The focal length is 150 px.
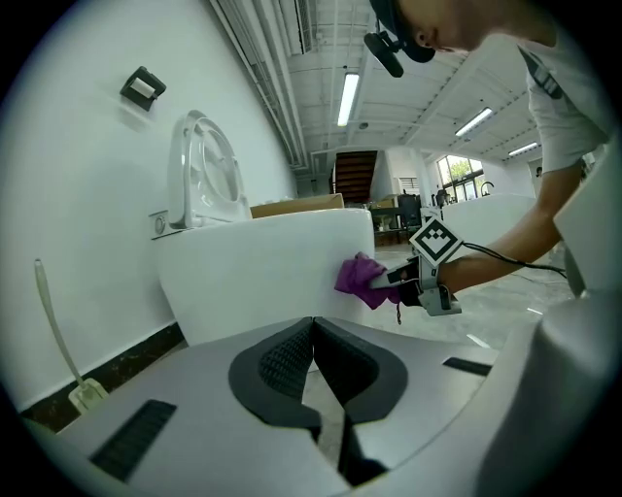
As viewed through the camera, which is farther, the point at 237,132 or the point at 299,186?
the point at 299,186

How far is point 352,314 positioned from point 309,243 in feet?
0.67

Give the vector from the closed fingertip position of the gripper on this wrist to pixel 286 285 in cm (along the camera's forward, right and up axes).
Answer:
(20.2, -6.2, -3.5)

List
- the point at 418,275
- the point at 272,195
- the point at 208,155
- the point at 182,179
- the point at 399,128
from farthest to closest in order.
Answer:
the point at 399,128 → the point at 272,195 → the point at 208,155 → the point at 182,179 → the point at 418,275

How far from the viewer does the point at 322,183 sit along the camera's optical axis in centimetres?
496.2

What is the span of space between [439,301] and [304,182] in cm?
531.6

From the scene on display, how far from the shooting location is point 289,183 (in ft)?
11.72

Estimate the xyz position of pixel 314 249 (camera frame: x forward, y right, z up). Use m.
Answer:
(0.307, 0.007, -0.009)

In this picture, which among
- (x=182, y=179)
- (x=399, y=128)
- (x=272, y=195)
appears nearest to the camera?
(x=182, y=179)

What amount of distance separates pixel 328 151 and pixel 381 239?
2.70 metres

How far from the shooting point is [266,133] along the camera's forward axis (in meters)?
2.00

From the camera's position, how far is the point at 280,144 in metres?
2.93

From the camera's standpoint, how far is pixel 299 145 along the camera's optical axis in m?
3.07

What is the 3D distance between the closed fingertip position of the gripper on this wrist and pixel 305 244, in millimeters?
203

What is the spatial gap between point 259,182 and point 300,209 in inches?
39.05

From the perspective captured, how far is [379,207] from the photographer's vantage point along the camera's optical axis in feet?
11.15

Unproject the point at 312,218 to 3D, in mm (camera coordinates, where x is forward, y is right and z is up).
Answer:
(299, 3, 55)

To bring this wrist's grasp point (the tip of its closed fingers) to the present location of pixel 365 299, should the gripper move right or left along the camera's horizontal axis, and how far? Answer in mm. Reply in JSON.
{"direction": "right", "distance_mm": 106}

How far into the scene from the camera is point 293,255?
0.30m

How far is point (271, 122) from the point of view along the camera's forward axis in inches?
90.12

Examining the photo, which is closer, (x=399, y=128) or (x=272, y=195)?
(x=272, y=195)

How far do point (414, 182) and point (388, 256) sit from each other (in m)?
3.62

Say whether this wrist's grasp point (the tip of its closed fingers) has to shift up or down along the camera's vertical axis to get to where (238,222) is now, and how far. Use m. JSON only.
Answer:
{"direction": "up", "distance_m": 0.103}

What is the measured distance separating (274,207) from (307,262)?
0.78 metres

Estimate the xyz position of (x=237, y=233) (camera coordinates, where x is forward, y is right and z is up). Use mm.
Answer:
(295, -157, 26)

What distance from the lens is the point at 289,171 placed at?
371.6 cm
